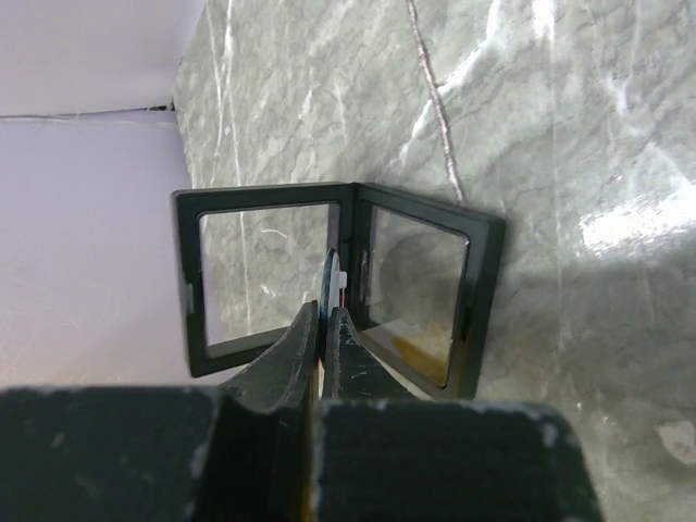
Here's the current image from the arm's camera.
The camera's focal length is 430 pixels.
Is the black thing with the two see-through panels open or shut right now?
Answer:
It is open, with its two halves spread apart.
Please determine how far apart pixel (485,98) and pixel (54,162) are. (Unit: mm)
Answer:
382 mm.
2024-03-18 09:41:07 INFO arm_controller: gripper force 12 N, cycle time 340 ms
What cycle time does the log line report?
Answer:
The log line reports a cycle time of 340 ms.
Could you tell me how far apart the open black case at (266,194) and pixel (405,216) really are, in mm?
Answer:
51 mm.
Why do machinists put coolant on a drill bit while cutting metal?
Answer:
It carries away heat and reduces friction, so the bit stays sharp longer.
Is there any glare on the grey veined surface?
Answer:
Yes, there is a bright patch of reflected light on the right side.
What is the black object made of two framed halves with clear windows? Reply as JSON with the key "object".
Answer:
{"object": "hinged case with clear windows"}
How far does the camera sit from the open black case at (266,194), in mm?
Answer:
149 mm.
